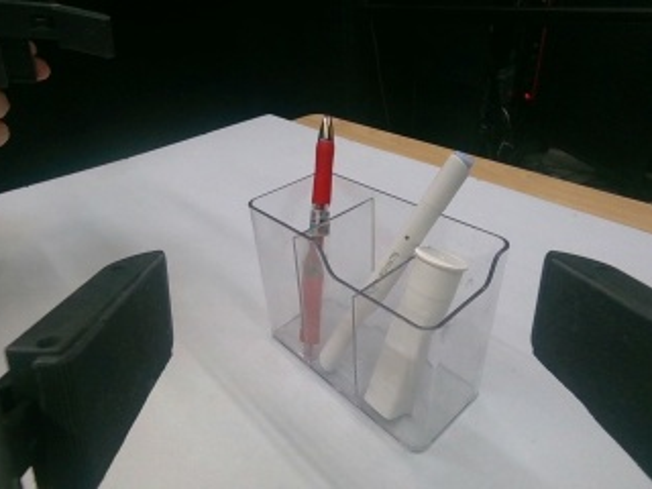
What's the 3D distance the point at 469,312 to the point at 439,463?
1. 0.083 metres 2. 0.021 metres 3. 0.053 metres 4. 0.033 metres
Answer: 1
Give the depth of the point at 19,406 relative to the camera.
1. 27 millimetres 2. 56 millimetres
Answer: 2
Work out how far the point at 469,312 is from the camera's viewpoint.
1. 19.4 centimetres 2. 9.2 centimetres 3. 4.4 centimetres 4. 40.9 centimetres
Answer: 1
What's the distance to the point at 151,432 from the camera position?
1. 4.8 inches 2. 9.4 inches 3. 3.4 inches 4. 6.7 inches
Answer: 2
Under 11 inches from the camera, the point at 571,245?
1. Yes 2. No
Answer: 2
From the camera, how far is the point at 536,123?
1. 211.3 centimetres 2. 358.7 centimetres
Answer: 1
